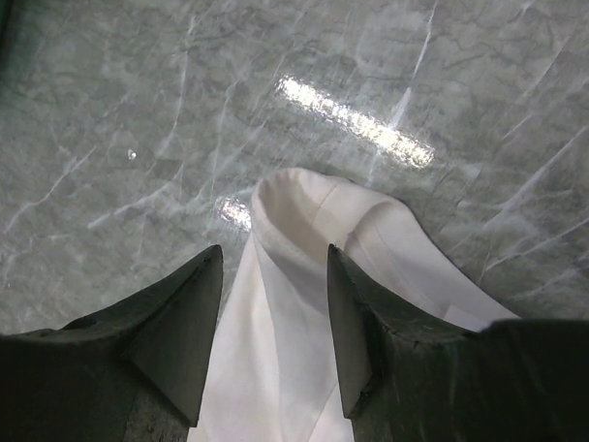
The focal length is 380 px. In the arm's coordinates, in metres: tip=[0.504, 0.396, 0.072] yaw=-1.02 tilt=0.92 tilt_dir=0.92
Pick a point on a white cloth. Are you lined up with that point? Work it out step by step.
White cloth: pixel (271, 391)
Spot straight below the gripper: (306, 244)
Error right in the picture ≈ -0.022 m
Error up in the picture ≈ -0.079 m
Picture right, in the arm's axes = (cos(yaw), sin(yaw)) = (cos(-1.02), sin(-1.02)) = (0.523, -0.852)
Picture up, in the arm's axes = (-sin(yaw), cos(yaw)) = (0.852, 0.523)
Move = error right × picture right + error up × picture up = -0.022 × (0.523, -0.852) + (-0.079) × (0.852, 0.523) = (-0.079, -0.023) m
Target = tip + move = (0.504, 0.396) + (-0.079, -0.023) = (0.425, 0.373) m
Distance to move = √((-0.079)² + (-0.023)²) = 0.082 m
Lined up (within 0.02 m)? 0.082 ≥ 0.02, so no
